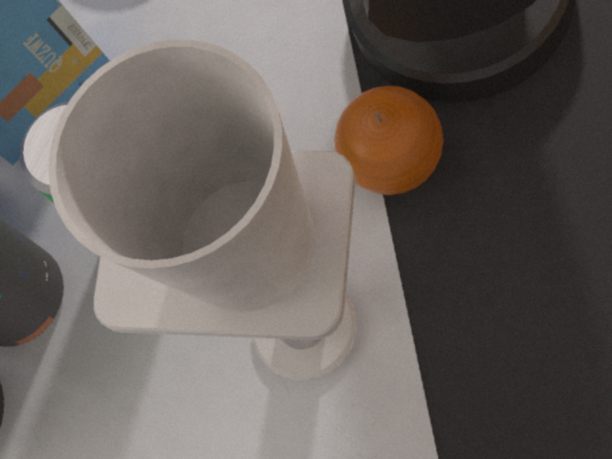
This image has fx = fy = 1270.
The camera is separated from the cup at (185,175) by 56.3 centimetres.
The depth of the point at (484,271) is 72.3 centimetres.
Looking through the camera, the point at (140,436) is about 73.7 centimetres away.
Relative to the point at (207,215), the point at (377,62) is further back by 17.0 centimetres.
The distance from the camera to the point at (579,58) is 75.1 centimetres.
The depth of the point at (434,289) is 72.6 centimetres.
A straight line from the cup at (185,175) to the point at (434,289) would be 21.5 centimetres long.
